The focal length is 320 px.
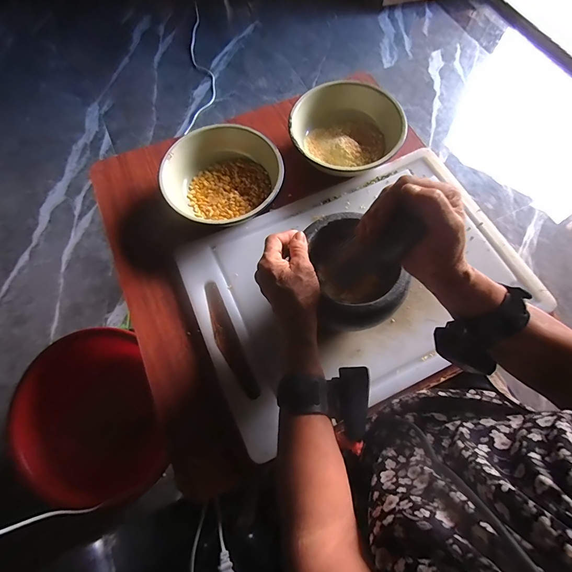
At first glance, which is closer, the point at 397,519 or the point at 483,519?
the point at 483,519

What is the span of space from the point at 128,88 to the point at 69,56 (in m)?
0.32

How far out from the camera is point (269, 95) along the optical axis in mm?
1297

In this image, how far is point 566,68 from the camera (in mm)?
1664

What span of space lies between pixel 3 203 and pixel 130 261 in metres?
0.94

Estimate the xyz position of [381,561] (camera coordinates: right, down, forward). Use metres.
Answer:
(0.070, 0.202, 0.238)

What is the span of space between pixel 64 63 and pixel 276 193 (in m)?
1.43

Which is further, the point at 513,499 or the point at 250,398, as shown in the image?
the point at 250,398

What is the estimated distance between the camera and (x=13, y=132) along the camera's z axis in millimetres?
1191

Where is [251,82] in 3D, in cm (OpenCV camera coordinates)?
(-14.0, -83.4, 133.0)

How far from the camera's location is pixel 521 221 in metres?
1.13

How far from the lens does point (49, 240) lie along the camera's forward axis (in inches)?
40.26

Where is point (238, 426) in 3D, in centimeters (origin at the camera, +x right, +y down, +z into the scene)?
(-6.0, 17.7, 41.0)

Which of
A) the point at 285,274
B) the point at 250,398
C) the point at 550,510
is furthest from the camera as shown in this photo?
the point at 250,398

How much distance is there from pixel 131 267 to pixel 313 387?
13.61 inches

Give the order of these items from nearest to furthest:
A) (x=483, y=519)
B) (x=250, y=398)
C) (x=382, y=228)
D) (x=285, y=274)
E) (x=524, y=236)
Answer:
(x=483, y=519) < (x=382, y=228) < (x=285, y=274) < (x=250, y=398) < (x=524, y=236)

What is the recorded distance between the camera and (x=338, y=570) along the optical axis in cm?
23.2

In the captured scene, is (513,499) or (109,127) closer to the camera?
(513,499)

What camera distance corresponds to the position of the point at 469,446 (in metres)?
0.29

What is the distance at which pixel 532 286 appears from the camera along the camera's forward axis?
0.49 meters

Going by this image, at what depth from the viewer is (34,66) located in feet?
4.31

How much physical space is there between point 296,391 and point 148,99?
1.37 metres

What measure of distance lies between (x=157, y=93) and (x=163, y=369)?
126.1 centimetres
